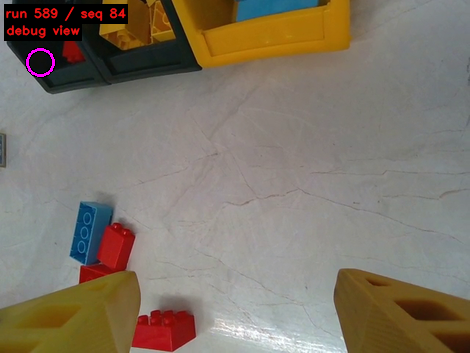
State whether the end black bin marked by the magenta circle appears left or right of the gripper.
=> left
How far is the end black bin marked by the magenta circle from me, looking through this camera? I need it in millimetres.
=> 352
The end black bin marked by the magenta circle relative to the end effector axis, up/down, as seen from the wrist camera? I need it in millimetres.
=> up: 44
